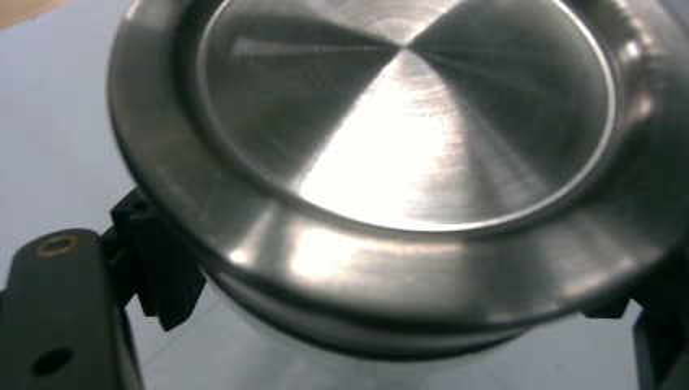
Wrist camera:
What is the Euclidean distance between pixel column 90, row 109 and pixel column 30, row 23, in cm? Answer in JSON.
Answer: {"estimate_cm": 12.4}
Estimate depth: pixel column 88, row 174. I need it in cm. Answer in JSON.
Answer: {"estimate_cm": 20.9}
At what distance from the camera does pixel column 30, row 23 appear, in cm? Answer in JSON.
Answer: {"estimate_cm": 28.3}
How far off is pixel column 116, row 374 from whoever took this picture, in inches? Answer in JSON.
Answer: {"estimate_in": 1.9}
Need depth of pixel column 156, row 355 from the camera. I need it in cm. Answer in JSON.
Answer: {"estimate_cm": 16.1}
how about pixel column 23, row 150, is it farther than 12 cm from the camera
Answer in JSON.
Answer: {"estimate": true}
